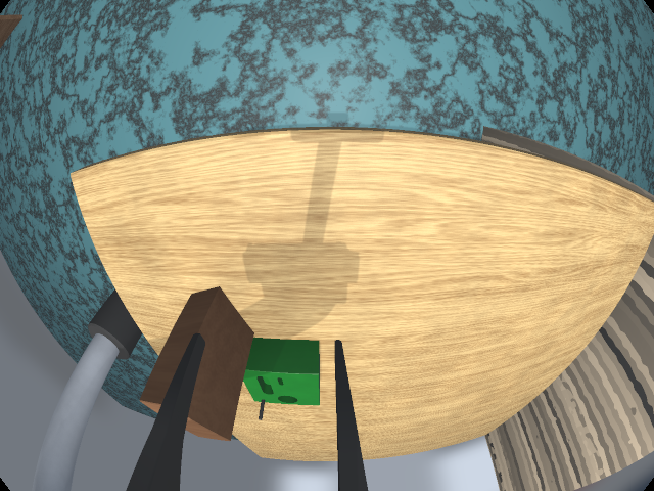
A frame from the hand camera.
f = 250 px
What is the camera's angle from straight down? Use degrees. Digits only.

32

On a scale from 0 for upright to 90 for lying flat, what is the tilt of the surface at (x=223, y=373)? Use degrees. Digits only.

0

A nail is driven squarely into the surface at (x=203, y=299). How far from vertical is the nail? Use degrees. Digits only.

90

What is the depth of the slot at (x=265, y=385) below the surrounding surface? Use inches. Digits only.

0.5

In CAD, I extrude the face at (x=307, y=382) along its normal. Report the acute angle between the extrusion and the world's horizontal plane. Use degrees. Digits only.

90

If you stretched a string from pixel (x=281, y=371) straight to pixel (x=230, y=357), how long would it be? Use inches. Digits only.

2.2

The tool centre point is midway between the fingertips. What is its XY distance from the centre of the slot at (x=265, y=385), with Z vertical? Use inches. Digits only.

6.7

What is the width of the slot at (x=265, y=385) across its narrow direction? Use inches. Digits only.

0.5

